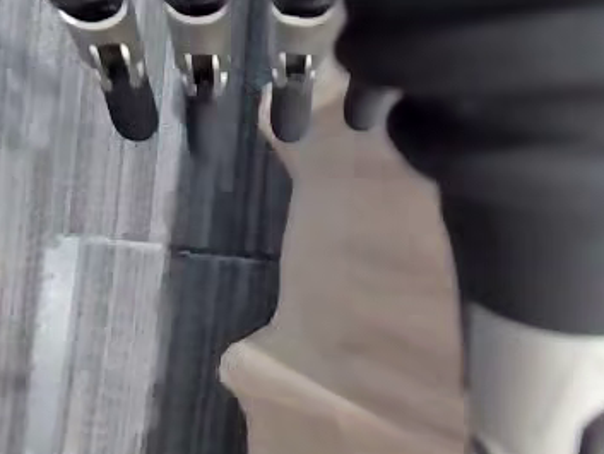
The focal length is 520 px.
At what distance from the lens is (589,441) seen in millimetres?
71

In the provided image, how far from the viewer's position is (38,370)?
574 mm

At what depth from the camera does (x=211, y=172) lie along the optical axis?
682mm

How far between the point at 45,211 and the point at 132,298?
147mm

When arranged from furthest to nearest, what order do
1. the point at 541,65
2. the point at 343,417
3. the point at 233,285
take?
the point at 233,285, the point at 343,417, the point at 541,65

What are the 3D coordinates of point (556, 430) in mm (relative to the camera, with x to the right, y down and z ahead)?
(33, 26, 71)

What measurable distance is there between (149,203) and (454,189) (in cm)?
61.2

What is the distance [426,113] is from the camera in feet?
0.20

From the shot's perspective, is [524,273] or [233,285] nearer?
[524,273]

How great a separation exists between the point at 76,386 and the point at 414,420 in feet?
1.54

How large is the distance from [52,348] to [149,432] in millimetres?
167

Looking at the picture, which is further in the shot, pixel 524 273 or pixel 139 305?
pixel 139 305

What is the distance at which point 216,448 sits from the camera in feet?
2.29

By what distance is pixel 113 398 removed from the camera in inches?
24.47

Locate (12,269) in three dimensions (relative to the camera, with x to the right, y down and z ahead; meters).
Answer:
(-0.322, 0.047, 0.556)

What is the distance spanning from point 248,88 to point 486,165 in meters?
0.68

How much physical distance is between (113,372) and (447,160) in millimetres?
638

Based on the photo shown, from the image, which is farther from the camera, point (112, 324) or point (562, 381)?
point (112, 324)

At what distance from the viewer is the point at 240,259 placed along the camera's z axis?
709 mm

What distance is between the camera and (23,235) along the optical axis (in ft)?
1.84

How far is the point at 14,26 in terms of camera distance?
54.7 centimetres

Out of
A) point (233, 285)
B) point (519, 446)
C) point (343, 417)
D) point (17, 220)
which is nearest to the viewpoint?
point (519, 446)

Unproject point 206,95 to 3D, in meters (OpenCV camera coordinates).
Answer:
(-0.031, -0.042, 0.163)
